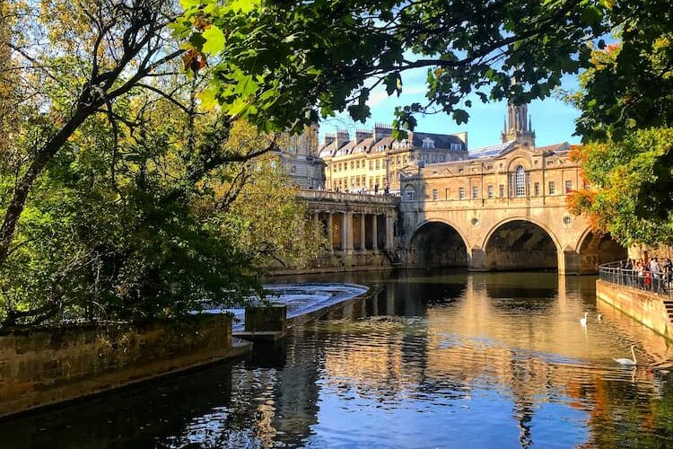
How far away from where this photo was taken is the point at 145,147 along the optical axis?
1479cm

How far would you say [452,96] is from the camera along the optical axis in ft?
27.9

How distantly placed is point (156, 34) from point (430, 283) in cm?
4179

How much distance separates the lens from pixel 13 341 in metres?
11.8

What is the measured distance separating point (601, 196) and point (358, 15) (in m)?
26.8

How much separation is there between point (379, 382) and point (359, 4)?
10603 mm

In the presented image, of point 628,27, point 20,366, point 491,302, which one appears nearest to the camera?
point 628,27

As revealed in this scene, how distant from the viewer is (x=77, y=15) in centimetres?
1330

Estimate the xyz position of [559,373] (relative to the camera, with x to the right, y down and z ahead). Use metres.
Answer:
(5.74, 3.82, 16.19)

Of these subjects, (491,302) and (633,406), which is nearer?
(633,406)

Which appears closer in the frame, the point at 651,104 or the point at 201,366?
the point at 651,104

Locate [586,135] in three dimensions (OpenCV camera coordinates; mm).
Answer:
(3353, -1198, 8438)

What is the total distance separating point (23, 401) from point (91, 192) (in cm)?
447

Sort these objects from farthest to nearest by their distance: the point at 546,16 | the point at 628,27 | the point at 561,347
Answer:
the point at 561,347 > the point at 628,27 > the point at 546,16

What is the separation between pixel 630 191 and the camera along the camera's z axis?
25844 mm

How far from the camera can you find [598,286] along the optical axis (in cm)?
3728

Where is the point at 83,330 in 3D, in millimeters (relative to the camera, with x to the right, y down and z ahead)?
(-5329, 2224, 13266)

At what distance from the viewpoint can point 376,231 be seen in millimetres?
77500

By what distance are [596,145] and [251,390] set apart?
22895mm

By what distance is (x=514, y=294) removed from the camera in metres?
41.2

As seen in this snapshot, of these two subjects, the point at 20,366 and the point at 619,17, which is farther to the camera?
the point at 20,366

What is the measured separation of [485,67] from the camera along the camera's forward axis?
793 cm

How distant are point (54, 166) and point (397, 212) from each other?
67.4 meters
